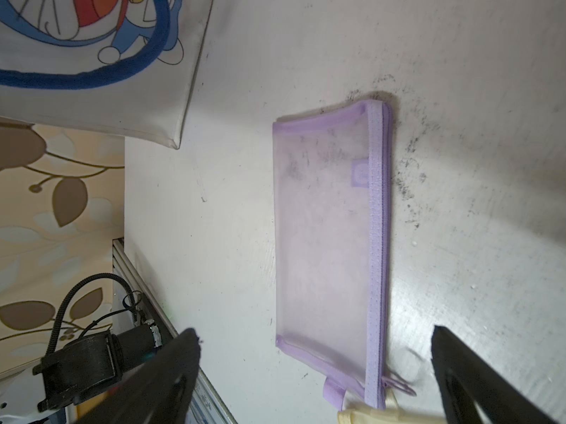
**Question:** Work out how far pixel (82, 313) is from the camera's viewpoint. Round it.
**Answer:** Around 74 cm.

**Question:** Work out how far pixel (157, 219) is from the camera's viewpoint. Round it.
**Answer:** Around 48 cm.

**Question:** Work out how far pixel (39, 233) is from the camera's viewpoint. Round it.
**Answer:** Around 61 cm.

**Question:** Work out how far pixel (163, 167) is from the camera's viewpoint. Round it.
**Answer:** Around 44 cm.

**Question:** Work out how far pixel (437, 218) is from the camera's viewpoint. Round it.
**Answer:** Around 14 cm.

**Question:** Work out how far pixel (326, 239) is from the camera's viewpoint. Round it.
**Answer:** Around 21 cm.

